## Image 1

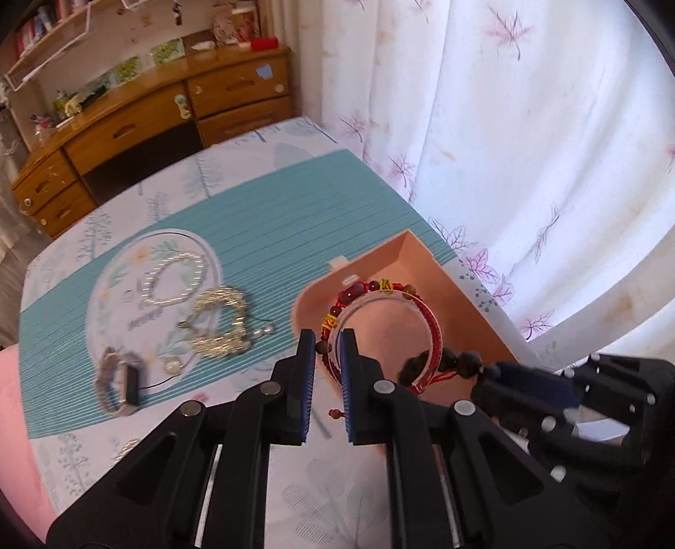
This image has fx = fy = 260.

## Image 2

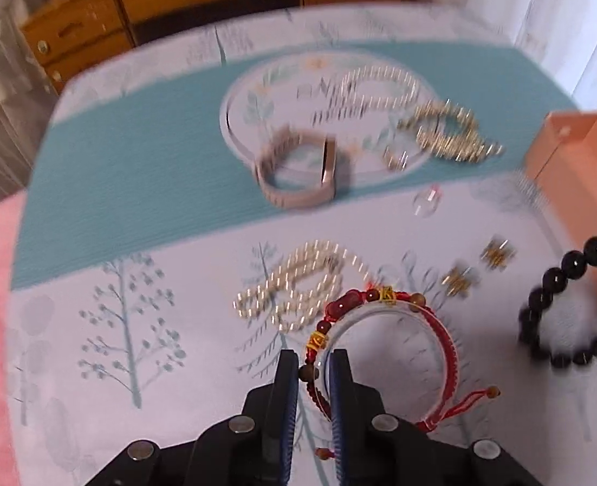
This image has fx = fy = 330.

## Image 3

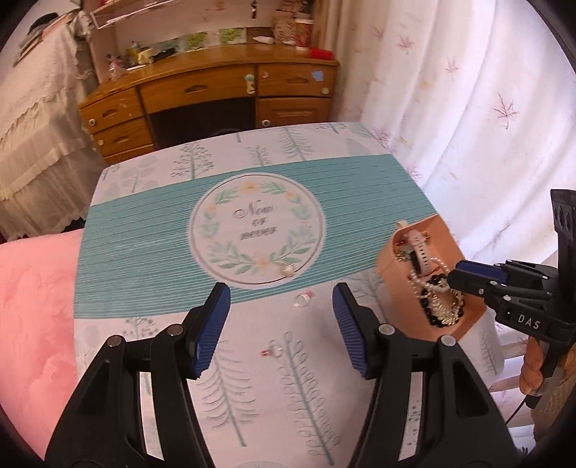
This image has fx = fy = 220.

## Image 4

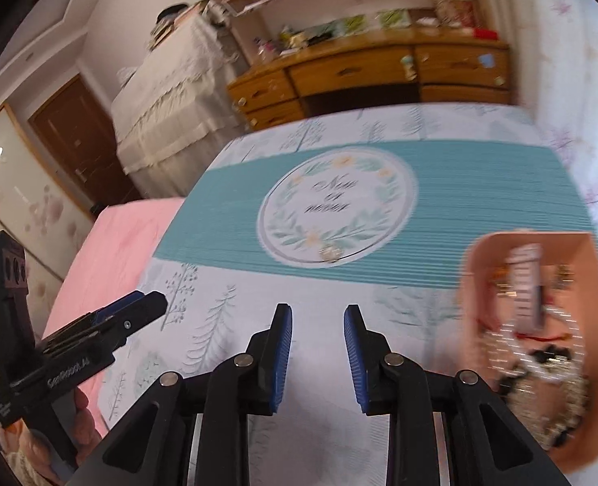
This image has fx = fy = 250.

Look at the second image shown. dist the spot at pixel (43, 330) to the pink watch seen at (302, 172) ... 24 centimetres
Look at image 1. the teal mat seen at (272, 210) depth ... 30 centimetres
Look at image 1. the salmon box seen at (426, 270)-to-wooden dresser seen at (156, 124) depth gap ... 37 centimetres
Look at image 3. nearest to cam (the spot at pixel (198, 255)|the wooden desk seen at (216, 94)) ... the spot at pixel (198, 255)
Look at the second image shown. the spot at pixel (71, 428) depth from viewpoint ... 16 centimetres
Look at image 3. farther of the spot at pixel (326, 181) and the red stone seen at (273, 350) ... the spot at pixel (326, 181)
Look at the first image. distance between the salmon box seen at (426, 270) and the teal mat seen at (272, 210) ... 19 centimetres
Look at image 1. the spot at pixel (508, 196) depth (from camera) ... 30 centimetres
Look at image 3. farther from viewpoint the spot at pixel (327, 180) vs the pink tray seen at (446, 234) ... the spot at pixel (327, 180)
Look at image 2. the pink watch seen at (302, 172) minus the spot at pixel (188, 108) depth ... -5 centimetres
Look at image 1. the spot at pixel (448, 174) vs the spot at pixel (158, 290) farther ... the spot at pixel (448, 174)
